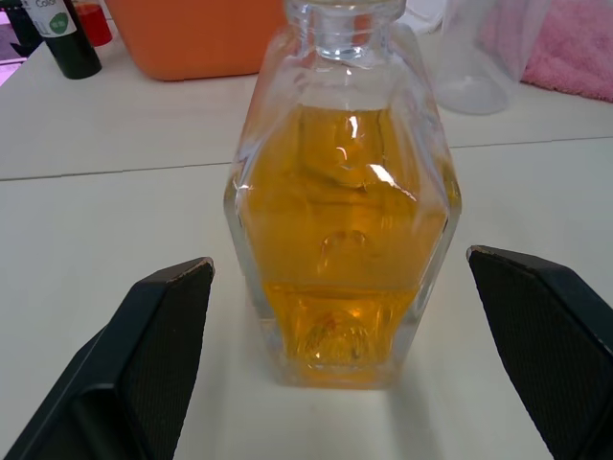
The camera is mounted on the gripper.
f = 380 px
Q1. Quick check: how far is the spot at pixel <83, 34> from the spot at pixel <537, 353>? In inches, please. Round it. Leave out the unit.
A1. 18

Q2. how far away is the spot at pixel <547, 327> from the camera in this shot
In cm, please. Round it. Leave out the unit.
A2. 7

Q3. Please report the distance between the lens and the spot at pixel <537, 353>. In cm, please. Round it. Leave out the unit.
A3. 7

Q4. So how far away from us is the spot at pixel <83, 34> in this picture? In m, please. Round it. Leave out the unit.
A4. 0.36

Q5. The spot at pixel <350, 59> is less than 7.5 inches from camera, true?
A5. Yes

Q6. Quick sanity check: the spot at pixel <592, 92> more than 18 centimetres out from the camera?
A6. Yes

